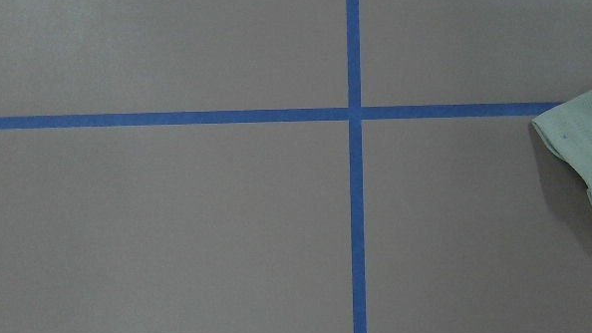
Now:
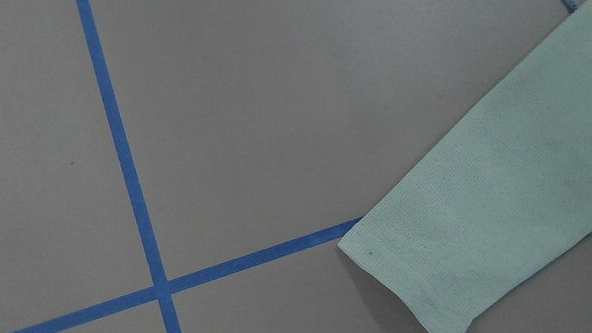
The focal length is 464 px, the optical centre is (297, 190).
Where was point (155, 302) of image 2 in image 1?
[346, 122]
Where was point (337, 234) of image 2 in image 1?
[534, 111]
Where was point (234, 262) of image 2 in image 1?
[427, 108]
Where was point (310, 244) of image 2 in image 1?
[504, 112]
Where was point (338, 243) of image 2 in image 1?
[532, 119]
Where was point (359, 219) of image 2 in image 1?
[560, 103]
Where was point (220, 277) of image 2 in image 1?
[410, 118]
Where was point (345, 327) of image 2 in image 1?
[515, 198]
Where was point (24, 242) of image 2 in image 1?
[245, 36]
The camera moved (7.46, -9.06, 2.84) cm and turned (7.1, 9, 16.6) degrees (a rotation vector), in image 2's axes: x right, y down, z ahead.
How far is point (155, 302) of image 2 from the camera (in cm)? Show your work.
Same point in image 1: (346, 122)
Lens distortion: small
Corrected for the turn = (346, 122) rotated by (-7.1, -9, -16.6) degrees = (261, 179)
Disparity in y = 179 − 302 = -123 px
Pixels from centre = 179 − 190 = -11 px
Depth = (focal length × move down − pixels from centre × move ahead) ÷ disparity = (464 × (-9.06) − (-11) × 2.84) ÷ (-123) = (-4203.84 − (-31.24)) ÷ (-123) = -4172.6 ÷ (-123) = 33.9 cm
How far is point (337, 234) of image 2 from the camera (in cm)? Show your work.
Same point in image 1: (534, 111)
Lens distortion: small
Corrected for the turn = (534, 111) rotated by (-7.1, -9, -16.6) degrees = (424, 122)
Disparity in y = 122 − 234 = -112 px
Pixels from centre = 122 − 190 = -68 px
Depth = (focal length × move down − pixels from centre × move ahead) ÷ disparity = (464 × (-9.06) − (-68) × 2.84) ÷ (-112) = (-4203.84 − (-193.12)) ÷ (-112) = -4010.72 ÷ (-112) = 35.8 cm
